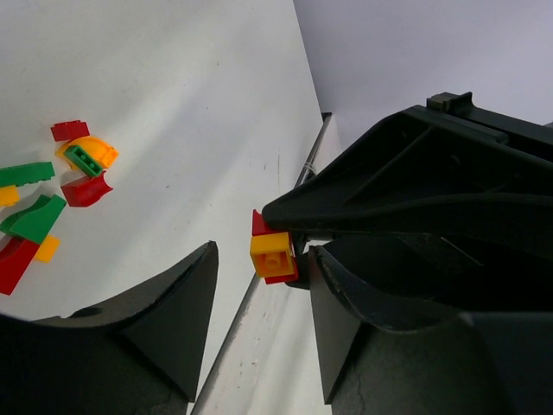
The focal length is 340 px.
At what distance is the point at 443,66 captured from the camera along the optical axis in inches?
24.07

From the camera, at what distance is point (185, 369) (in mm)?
100

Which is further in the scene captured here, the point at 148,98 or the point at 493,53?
the point at 493,53

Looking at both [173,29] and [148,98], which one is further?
[173,29]

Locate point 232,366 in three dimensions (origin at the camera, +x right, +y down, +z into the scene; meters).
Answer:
(-0.053, 0.192, 0.414)

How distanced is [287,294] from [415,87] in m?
0.465

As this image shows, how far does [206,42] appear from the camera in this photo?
369 millimetres

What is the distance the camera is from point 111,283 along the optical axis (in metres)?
0.266

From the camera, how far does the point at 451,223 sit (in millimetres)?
112

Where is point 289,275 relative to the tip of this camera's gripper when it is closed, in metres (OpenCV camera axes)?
(0.012, 0.012, 0.005)

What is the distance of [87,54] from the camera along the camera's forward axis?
9.68 inches

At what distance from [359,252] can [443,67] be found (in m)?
0.592

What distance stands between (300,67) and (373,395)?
61.6 centimetres

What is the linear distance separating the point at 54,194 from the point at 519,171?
0.798 ft

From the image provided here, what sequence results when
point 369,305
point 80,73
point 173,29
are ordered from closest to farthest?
point 369,305 < point 80,73 < point 173,29

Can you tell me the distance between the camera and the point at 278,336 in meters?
0.561

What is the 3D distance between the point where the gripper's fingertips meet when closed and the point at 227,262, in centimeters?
27.2

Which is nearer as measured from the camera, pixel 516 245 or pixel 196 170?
pixel 516 245

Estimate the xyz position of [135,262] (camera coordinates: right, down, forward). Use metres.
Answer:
(-0.120, 0.045, 0.288)

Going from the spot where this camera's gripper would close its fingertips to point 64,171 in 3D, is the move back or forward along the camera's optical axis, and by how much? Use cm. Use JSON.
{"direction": "forward", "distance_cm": 8.3}

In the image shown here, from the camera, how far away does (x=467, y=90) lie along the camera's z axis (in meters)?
0.627

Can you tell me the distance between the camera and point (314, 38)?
2.125 feet

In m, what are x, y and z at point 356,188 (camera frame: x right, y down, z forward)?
(0.034, -0.009, 0.142)

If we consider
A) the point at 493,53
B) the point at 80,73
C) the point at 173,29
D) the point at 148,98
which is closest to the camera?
the point at 80,73

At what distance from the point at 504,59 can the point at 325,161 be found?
0.354 m

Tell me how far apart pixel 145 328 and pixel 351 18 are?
2.190 ft

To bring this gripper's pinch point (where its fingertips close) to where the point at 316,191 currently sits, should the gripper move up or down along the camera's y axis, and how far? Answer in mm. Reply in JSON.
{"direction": "up", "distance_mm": 26}
